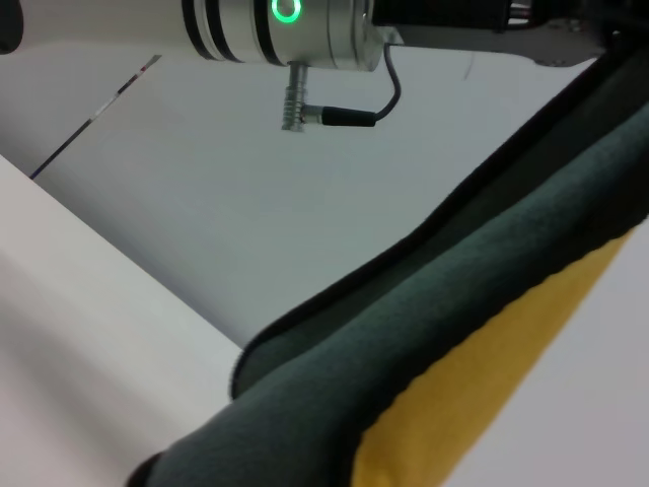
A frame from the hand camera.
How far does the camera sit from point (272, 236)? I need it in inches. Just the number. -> 28.1
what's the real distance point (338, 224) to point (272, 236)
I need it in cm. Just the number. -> 8.1
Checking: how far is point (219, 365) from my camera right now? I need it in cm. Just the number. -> 62.2
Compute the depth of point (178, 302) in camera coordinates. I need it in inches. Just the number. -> 26.5
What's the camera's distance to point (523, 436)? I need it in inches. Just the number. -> 22.5
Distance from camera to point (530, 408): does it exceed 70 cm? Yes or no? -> No
